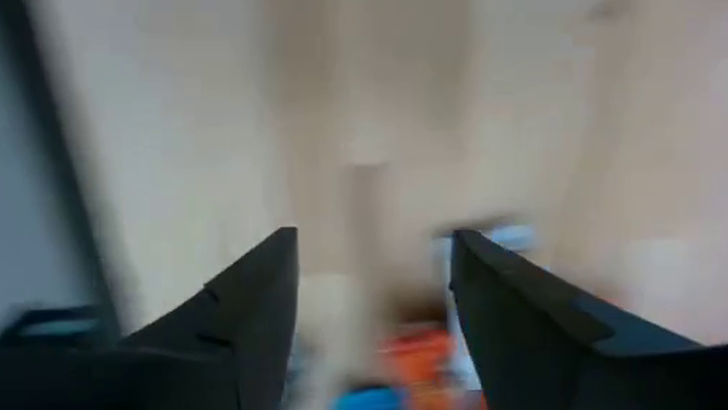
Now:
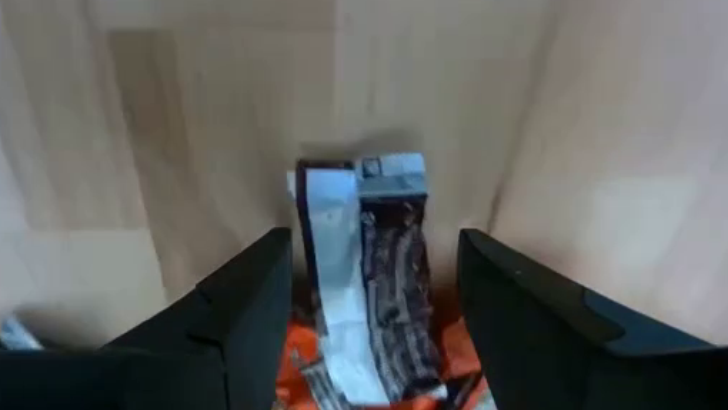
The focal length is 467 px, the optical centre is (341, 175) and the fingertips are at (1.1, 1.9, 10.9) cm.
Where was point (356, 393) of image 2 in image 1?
[474, 384]
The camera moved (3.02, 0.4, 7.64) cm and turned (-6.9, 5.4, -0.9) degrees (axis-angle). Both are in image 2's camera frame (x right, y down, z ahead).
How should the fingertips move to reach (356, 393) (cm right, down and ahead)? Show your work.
Match in image 1: (474, 384)
Lens distortion: small
With the camera's turn undone = (474, 384) rotated by (6.9, -5.4, 0.9) degrees = (420, 318)
Parallax in y = 318 - 393 = -75 px
Pixels from centre = 318 - 175 = 143 px
Depth = (focal length * move down - pixels from centre * move ahead) / parallax = (467 * 0.4 - 143 * 7.64) / (-75) = (186.8 - 1092.52) / (-75) = -905.72 / (-75) = 12.1 cm
Right of the camera = (x - centre x) * depth / focal length = (356 - 341) * 12.1 / 467 = 0.4 cm
Down from the camera = (y - centre y) * depth / focal length = (393 - 175) * 12.1 / 467 = 5.6 cm
From the fingertips = (right, down, depth) - fingertips = (0.4, 5.6, 12.1) - (1.1, 1.9, 10.9) = (-0.7, 3.7, 1.2) cm
Between the fingers? no
